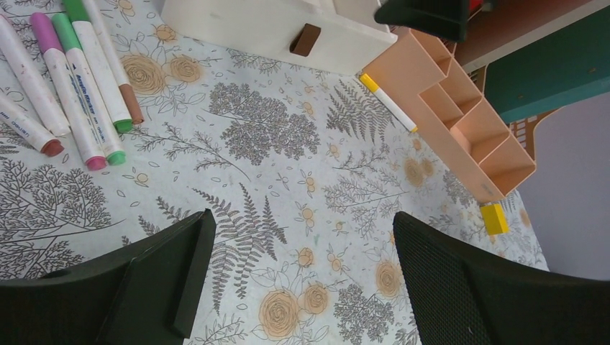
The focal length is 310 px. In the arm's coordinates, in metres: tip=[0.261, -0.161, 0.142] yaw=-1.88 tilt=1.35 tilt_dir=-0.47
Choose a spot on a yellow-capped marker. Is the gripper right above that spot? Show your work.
Yellow-capped marker: pixel (369, 83)
Spot straight below the gripper: (208, 254)
Gap right in the image ~ 0.197 m
Gap up in the image ~ 0.263 m
Image right, in the arm's axes = (cos(yaw), sin(yaw)) = (cos(-1.88), sin(-1.88)) = (-0.304, -0.953)
Image up, in the arm's axes = (-sin(yaw), cos(yaw)) = (0.953, -0.304)
Move = gap right * image right + gap up * image up = 0.197 * (-0.304, -0.953) + 0.263 * (0.953, -0.304) = (0.191, -0.268) m
Target = tip + move = (0.261, -0.161) + (0.191, -0.268) = (0.452, -0.429) m
Length of the move = sqrt(0.191**2 + (-0.268)**2) = 0.329 m
Lined up (within 0.02 m)? 0.329 >= 0.02, so no
